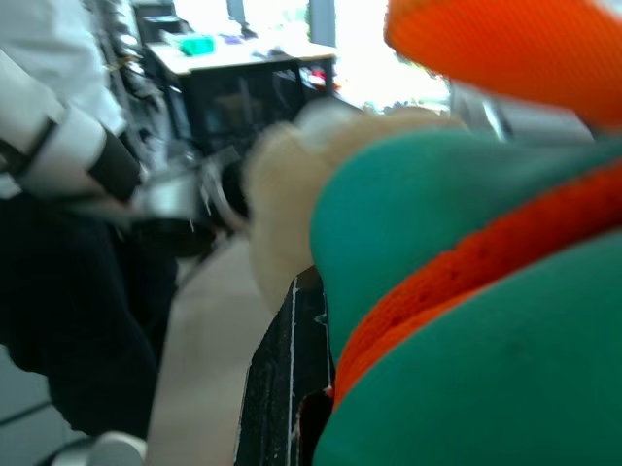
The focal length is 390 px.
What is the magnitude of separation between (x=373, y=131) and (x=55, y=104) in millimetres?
264

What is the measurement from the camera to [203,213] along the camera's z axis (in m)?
0.29

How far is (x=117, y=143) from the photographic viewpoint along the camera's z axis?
0.30 m

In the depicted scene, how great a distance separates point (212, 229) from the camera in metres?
0.30

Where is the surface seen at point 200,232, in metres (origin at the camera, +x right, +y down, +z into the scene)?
(-0.080, 0.000, 0.290)

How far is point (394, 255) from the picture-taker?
0.209 ft

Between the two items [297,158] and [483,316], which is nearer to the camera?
[483,316]

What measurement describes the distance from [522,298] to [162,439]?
307 mm

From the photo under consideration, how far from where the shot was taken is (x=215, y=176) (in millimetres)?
285

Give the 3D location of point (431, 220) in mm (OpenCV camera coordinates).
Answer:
(20, -2, 62)

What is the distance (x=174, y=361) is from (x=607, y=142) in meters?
0.35

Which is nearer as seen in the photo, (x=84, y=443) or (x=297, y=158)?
(x=297, y=158)

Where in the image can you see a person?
(73, 291)

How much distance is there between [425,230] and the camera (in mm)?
62

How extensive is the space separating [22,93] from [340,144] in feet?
0.82

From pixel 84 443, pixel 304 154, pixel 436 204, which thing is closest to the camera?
pixel 436 204

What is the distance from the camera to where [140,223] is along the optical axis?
305 millimetres

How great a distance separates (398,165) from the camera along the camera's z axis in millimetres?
72
